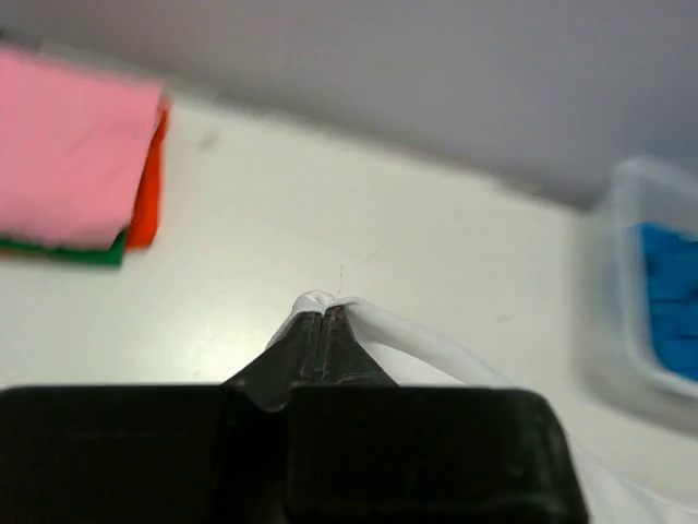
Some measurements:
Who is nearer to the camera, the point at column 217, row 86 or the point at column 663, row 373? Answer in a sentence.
Of the point at column 217, row 86 and the point at column 663, row 373, the one in front from the camera's view is the point at column 663, row 373.

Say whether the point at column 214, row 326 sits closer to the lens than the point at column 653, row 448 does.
Yes.

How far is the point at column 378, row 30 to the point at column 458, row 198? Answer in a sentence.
The 3D distance between the point at column 378, row 30 and the point at column 458, row 198 comes to 26.7 centimeters.

